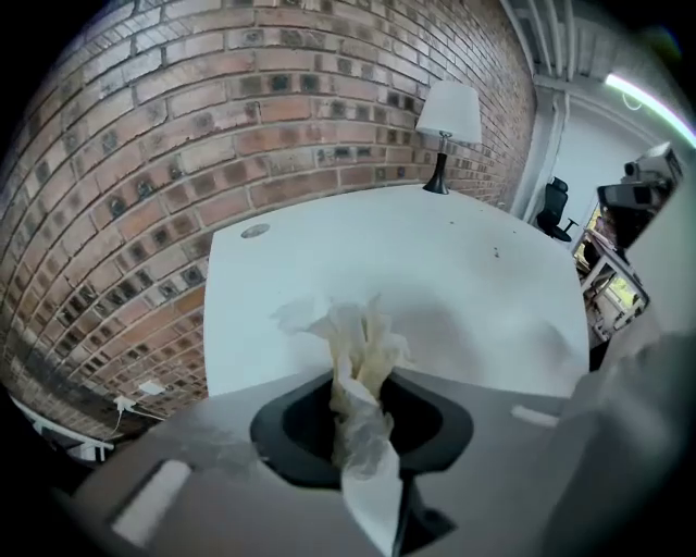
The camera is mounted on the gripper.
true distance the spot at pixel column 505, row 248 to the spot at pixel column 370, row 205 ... 303 millimetres
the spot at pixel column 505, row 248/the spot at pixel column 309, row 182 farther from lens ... the spot at pixel column 309, row 182
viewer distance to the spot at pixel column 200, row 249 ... 303 millimetres
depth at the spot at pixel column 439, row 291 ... 174 millimetres
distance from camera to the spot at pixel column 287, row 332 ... 139 millimetres
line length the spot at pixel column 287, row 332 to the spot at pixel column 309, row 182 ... 390 millimetres
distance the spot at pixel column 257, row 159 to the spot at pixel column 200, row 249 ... 245 millimetres
